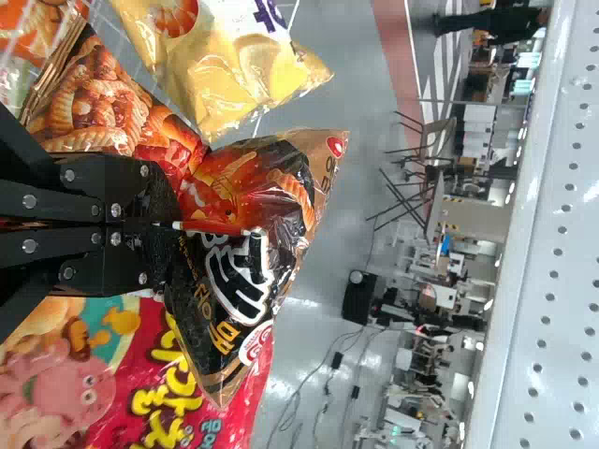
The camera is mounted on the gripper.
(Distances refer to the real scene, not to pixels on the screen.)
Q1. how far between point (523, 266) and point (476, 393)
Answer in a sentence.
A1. In the real scene, point (523, 266) and point (476, 393) are separated by 10 cm, point to point.

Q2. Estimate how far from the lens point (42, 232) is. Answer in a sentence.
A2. The camera sees point (42, 232) at a depth of 10 cm.

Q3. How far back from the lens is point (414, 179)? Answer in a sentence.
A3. The distance from the camera to point (414, 179) comes out to 535 cm.

